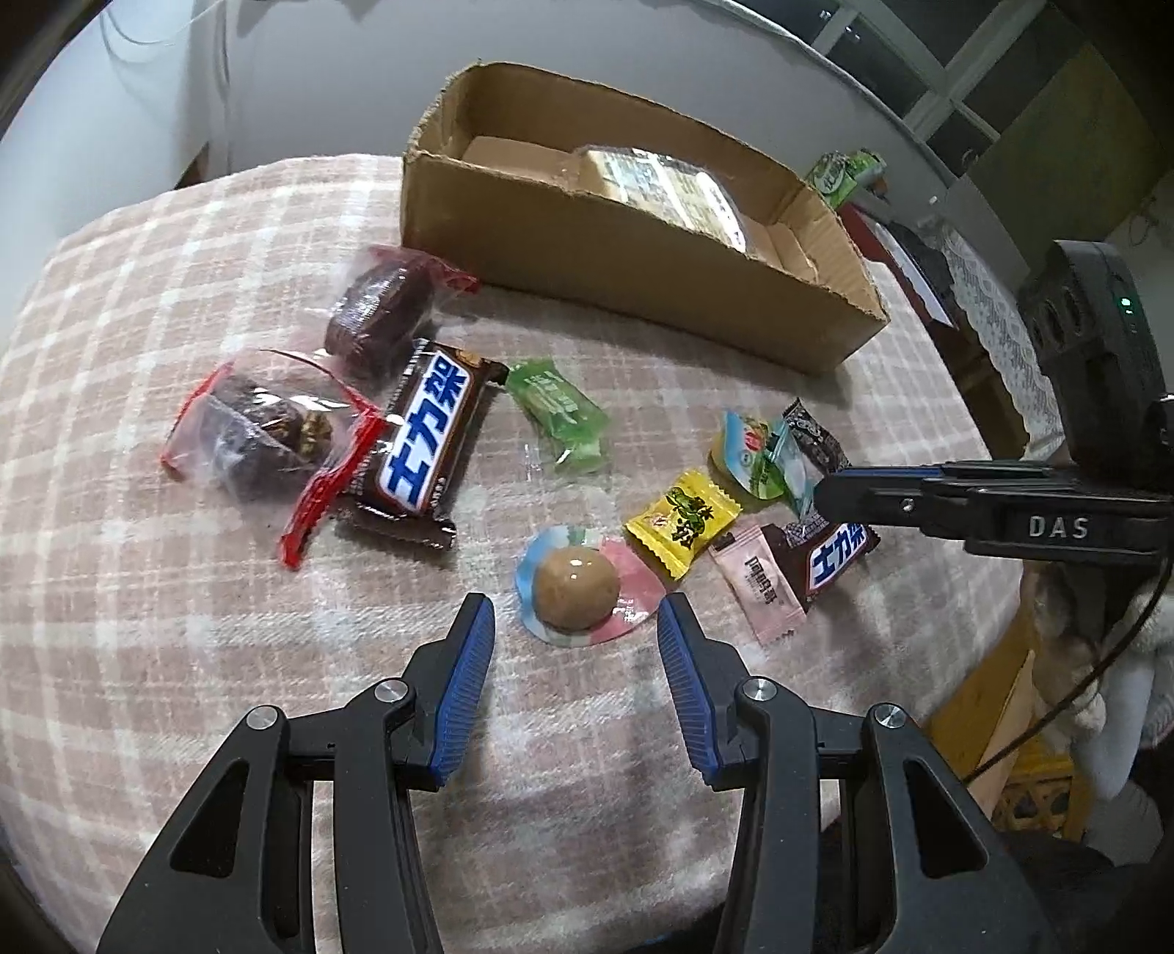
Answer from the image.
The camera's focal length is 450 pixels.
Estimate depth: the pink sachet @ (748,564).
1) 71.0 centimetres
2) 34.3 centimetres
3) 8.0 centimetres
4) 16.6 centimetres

4

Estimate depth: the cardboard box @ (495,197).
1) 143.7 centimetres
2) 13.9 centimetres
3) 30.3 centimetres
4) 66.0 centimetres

2

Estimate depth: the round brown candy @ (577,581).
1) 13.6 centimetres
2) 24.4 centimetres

1

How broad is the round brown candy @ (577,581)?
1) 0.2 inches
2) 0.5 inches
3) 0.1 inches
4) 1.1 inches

4

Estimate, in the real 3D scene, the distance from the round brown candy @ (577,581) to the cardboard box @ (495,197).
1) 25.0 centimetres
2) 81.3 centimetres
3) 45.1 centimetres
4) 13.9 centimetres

4

